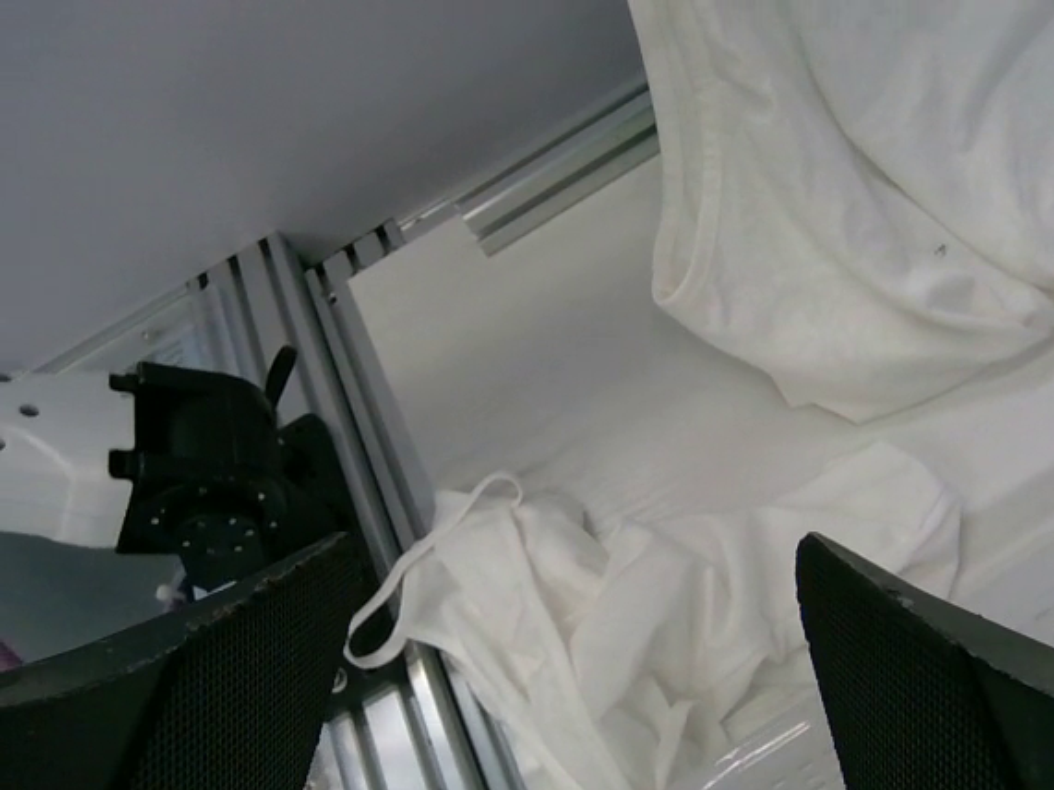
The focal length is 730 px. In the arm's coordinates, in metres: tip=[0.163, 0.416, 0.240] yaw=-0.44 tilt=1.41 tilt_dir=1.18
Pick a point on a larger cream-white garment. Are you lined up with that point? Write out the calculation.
Larger cream-white garment: pixel (909, 179)
Spot straight below the gripper: (707, 724)
Error right in the image ≈ 0.128 m
Error up in the image ≈ 0.230 m
Image right, in the arm's axes = (cos(yaw), sin(yaw)) = (cos(-0.44), sin(-0.44)) = (0.905, -0.426)
Image up, in the arm's axes = (-sin(yaw), cos(yaw)) = (0.426, 0.905)
Move = error right · image right + error up · image up = 0.128 · (0.905, -0.426) + 0.230 · (0.426, 0.905) = (0.214, 0.154) m
New position = tip + move = (0.163, 0.416) + (0.214, 0.154) = (0.377, 0.570) m
Distance to move = √(0.214² + 0.154²) = 0.264 m
Lined up (within 0.02 m)? 0.264 ≥ 0.02, so no
